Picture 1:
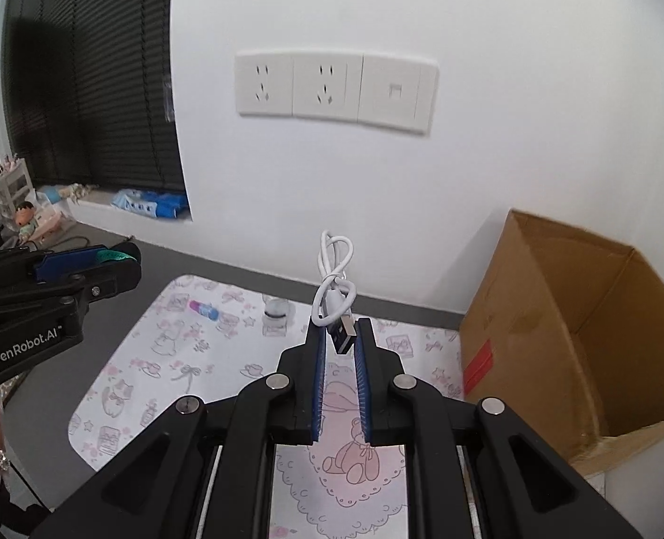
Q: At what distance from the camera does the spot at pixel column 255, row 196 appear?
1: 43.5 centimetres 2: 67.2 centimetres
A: 1
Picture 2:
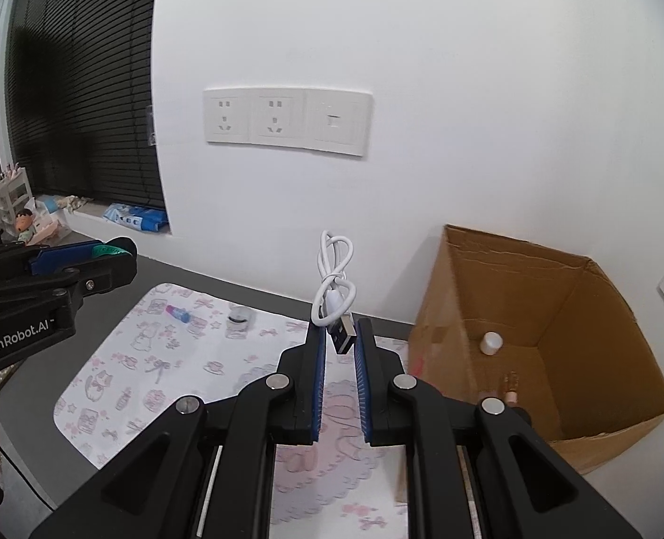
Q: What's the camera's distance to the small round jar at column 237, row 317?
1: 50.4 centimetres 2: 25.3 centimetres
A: 1
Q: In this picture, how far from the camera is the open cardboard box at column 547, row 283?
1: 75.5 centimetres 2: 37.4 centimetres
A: 2
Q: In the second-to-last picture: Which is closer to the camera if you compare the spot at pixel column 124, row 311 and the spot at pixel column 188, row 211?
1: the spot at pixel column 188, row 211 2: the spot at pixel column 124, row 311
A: 2
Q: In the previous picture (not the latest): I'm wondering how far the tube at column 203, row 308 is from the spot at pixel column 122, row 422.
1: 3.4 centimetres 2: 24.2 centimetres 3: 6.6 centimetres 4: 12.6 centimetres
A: 2
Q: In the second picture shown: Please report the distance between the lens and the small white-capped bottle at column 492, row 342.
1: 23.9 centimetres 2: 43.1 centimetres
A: 2
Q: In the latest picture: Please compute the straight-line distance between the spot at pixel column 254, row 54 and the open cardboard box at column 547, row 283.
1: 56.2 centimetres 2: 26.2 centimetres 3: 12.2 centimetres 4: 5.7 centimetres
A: 1
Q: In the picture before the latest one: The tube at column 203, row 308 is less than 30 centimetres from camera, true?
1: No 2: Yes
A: 1
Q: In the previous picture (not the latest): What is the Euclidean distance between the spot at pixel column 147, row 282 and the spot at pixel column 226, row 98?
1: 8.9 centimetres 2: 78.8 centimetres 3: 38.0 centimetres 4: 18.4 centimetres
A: 3
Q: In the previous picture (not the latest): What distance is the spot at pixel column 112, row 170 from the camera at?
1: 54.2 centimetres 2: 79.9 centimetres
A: 1
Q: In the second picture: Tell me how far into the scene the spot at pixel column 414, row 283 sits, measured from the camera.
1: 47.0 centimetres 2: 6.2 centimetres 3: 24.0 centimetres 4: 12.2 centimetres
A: 1
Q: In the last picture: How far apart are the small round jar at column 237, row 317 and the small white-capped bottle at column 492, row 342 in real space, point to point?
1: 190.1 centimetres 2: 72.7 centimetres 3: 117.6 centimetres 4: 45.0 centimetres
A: 4
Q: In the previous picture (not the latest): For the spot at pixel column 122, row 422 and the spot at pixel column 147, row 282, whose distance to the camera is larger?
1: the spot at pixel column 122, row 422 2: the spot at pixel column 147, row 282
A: 2
